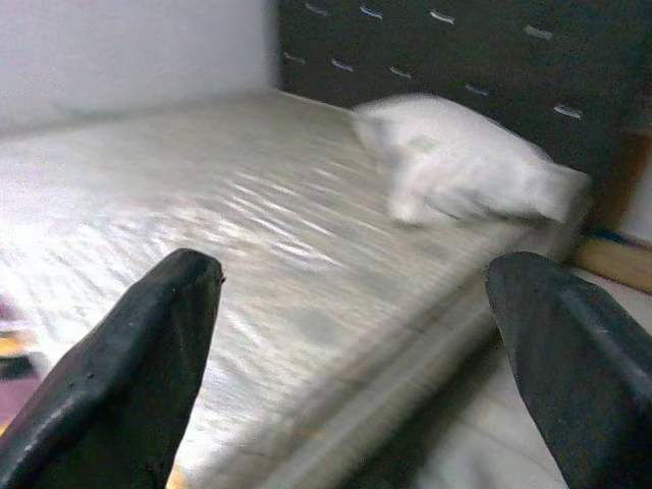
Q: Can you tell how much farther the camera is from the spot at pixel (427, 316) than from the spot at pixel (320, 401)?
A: 15.2 cm
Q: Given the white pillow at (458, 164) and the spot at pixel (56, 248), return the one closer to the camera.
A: the spot at pixel (56, 248)
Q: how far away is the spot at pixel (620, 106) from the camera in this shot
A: 101.1 cm
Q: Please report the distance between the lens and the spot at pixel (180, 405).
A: 7.6 cm
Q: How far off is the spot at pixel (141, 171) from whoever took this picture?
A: 102.1 cm
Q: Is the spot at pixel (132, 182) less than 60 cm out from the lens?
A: no
